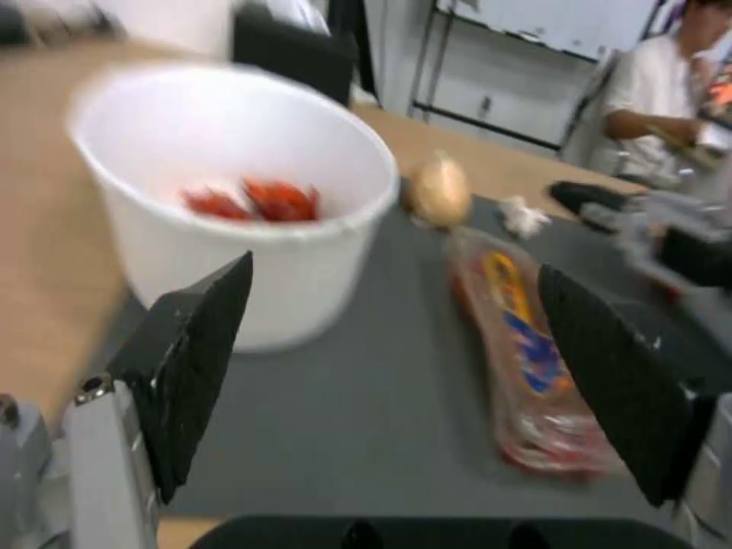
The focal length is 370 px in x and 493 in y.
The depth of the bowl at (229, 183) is 0.373 metres.
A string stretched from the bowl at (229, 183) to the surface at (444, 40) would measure 2.900 metres.
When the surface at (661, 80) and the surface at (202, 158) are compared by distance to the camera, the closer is the surface at (202, 158).
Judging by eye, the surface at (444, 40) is 2.853 metres from the camera.
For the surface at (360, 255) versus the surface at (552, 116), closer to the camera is the surface at (360, 255).
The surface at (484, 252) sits 0.358 metres from the camera.
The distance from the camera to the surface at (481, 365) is 0.314 metres.
